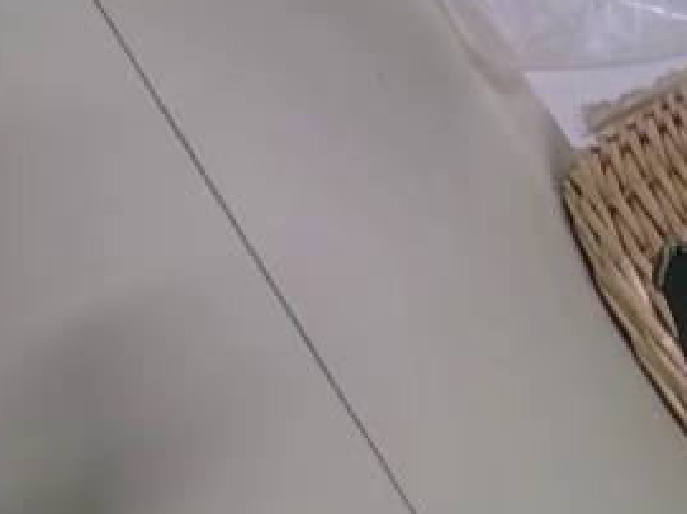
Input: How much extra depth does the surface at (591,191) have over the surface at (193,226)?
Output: 233 millimeters.
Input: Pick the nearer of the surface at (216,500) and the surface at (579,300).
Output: The surface at (216,500).
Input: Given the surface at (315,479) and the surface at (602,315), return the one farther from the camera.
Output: The surface at (602,315).
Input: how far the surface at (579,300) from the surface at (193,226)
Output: 267 millimeters.
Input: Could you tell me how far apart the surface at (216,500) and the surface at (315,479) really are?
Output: 40 millimeters.
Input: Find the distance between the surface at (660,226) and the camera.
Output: 453 millimeters.
